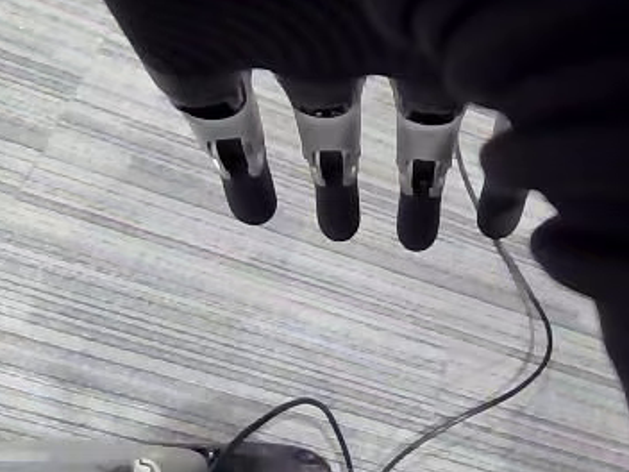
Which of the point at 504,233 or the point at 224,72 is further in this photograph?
the point at 504,233

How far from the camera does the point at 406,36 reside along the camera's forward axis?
6.7cm

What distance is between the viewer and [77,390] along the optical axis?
0.518m

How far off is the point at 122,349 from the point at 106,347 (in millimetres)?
14

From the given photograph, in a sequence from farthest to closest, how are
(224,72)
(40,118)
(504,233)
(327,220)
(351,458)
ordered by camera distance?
(40,118) → (351,458) → (327,220) → (504,233) → (224,72)

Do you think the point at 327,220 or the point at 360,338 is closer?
the point at 327,220

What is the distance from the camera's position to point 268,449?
481 millimetres

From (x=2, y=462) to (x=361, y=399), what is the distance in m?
0.365

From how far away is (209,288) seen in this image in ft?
1.865

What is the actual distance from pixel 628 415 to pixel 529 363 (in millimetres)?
127

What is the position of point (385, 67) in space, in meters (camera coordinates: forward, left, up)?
(0.083, -0.011, 0.025)

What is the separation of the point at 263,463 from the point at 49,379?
0.215 m

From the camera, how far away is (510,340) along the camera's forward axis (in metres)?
0.570

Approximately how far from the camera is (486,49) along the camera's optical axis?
0.053m

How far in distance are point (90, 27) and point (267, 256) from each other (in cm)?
34.2

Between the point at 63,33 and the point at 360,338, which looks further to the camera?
the point at 63,33

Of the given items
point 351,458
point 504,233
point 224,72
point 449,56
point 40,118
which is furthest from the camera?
point 40,118

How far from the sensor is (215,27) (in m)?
0.083

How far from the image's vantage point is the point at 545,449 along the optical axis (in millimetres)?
521

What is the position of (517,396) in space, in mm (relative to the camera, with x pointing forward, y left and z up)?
(544, -222, -176)

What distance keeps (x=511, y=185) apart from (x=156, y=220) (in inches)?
22.36

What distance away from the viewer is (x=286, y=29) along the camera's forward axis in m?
0.080

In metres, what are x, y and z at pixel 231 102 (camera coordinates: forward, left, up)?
(0.117, 0.016, 0.027)
